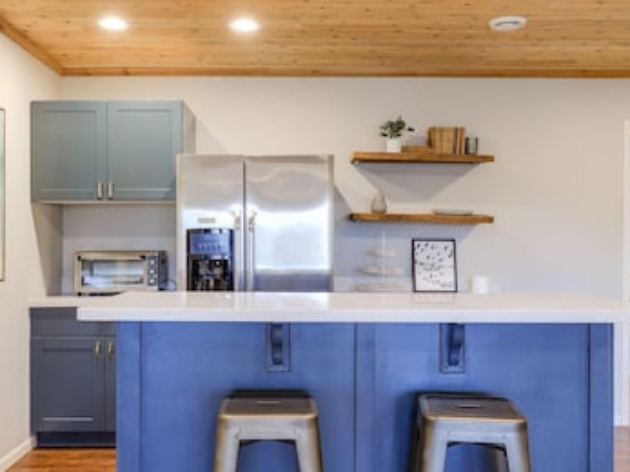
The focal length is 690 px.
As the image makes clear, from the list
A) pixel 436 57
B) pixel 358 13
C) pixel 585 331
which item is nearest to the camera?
pixel 585 331

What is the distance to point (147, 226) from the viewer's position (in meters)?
4.63

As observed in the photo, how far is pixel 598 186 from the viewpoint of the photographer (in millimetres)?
4789

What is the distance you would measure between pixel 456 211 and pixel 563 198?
2.49 ft

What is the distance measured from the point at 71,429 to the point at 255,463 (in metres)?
2.11

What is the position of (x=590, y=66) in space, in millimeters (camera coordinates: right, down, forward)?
(1817, -1120, 4609)

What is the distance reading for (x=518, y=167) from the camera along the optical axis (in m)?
4.78

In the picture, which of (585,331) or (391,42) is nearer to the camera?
(585,331)

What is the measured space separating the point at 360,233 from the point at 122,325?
254 centimetres

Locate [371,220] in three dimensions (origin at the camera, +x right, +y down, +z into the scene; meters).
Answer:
(0.36, -0.10, 4.51)

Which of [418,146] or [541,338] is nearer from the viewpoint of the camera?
[541,338]

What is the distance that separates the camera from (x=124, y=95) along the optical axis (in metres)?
4.63

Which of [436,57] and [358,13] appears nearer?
[358,13]

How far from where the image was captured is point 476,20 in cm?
362

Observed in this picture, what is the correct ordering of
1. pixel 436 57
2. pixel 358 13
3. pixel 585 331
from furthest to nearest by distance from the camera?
pixel 436 57
pixel 358 13
pixel 585 331

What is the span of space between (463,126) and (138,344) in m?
3.10

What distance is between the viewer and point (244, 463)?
240 centimetres

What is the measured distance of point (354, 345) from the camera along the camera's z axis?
2430 mm

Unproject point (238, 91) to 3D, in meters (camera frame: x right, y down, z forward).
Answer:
(-0.52, -0.98, 4.68)

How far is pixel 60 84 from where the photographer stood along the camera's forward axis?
4.62 meters

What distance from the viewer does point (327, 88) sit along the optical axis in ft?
15.5

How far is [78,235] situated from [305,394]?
2.81m

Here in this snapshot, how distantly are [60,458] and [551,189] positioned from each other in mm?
3585
